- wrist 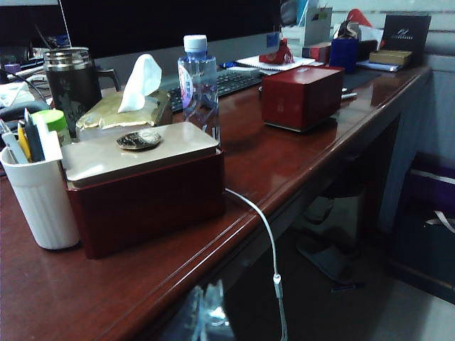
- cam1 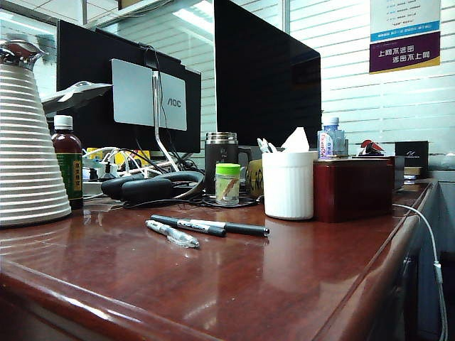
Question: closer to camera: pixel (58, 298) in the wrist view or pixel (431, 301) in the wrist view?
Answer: Pixel (58, 298) in the wrist view.

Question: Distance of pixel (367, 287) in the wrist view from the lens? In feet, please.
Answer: 4.2 feet.

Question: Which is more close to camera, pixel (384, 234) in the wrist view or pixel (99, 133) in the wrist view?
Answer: Pixel (99, 133) in the wrist view.

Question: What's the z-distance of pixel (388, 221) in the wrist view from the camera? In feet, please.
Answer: 4.9 feet.

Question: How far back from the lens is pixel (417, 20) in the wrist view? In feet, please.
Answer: 3.7 feet.

